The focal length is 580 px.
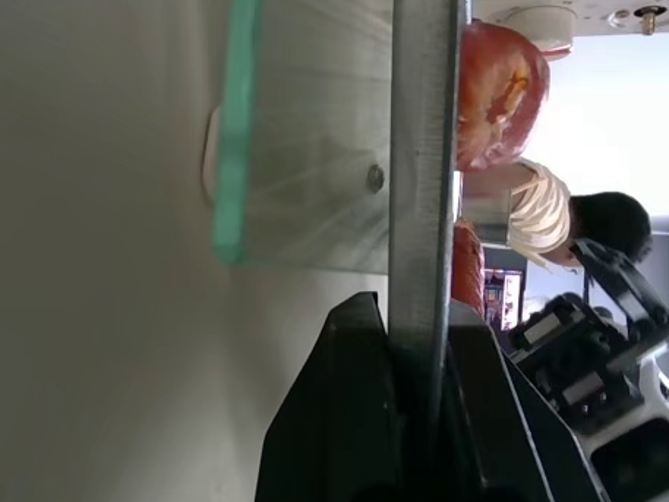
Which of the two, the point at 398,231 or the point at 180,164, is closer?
the point at 398,231

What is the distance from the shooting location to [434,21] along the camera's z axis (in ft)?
0.205

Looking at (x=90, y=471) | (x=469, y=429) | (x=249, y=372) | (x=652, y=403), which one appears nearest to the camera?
(x=469, y=429)

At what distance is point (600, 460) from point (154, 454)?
0.208 metres

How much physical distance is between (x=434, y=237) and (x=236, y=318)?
0.228 ft

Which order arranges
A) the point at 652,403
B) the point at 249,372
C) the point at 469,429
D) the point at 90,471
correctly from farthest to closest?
the point at 652,403 → the point at 249,372 → the point at 90,471 → the point at 469,429

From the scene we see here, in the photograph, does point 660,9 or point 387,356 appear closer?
point 387,356

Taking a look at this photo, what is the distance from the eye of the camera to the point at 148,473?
0.325 feet

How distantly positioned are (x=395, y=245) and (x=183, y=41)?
63 mm

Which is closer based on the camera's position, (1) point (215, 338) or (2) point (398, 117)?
(2) point (398, 117)

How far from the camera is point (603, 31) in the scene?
1.059 ft

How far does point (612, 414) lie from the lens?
24.9 cm

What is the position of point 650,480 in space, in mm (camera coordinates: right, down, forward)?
(128, 93, 226)

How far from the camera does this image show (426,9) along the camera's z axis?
0.207ft

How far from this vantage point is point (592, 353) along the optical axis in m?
0.259

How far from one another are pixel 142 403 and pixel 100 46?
5.7 centimetres

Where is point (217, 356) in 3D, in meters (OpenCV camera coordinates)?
(-0.024, 0.022, 0.117)

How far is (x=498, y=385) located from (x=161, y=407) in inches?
2.48

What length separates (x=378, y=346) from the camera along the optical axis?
0.070 metres

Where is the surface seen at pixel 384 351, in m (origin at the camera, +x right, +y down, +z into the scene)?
(0.006, 0.012, 0.069)

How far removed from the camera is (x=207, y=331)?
0.372 feet

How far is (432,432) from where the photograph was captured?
6.6cm

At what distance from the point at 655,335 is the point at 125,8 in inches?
9.83
